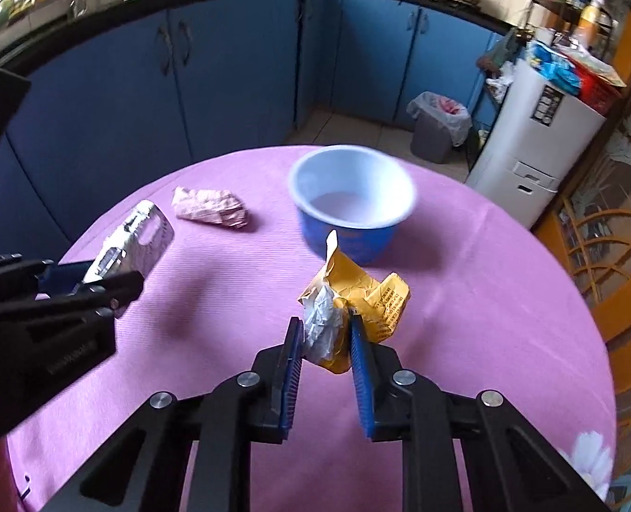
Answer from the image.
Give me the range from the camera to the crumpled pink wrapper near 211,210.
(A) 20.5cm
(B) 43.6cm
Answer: A
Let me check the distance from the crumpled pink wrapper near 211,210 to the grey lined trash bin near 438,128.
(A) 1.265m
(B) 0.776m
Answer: A
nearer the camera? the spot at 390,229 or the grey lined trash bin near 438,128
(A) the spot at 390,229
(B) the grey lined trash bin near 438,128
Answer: A
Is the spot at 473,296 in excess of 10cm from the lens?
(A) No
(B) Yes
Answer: B
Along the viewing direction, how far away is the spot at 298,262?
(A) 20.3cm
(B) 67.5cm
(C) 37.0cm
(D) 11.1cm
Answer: A
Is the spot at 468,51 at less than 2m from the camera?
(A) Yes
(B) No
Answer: A
